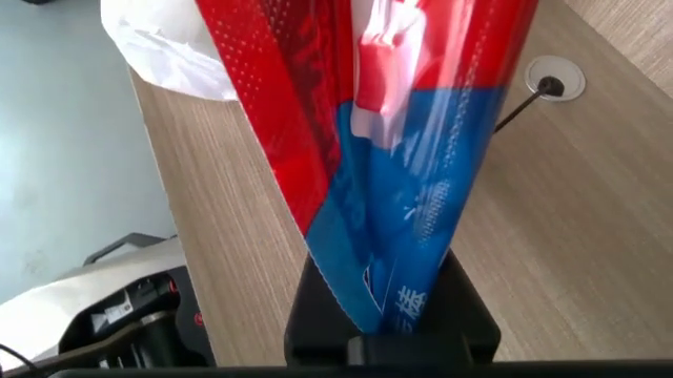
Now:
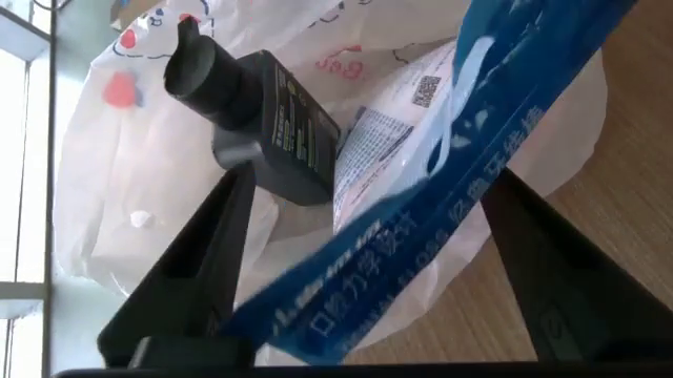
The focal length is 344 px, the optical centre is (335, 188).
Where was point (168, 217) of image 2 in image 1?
[175, 33]
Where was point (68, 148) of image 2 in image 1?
out of view
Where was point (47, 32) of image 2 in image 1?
out of view
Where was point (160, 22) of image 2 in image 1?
out of view
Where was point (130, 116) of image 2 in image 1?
out of view
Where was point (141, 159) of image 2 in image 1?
out of view
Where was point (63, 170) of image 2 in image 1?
out of view
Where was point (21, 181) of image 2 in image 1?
out of view
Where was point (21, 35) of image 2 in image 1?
out of view
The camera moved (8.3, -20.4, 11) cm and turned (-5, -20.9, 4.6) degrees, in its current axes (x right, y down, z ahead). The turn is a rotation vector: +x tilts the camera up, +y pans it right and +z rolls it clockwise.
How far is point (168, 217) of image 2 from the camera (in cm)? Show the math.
Same point in image 1: (175, 33)
Lens distortion: small
Without the rotation = (175, 33) rotated by (5, 20.9, -4.6) degrees = (295, 21)
Disparity in y = 21 - 217 = -196 px
Pixels from centre = 21 - 188 = -167 px
Depth = (focal length × move down - pixels from centre × move ahead) / disparity = (344 × (-20.4) - (-167) × 11) / (-196) = (-7017.6 - (-1837)) / (-196) = -5180.6 / (-196) = 26.4 cm
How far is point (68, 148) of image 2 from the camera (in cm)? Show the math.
Same point in image 1: out of view, so can't triangulate
Estimated depth ≈ 21.8 cm
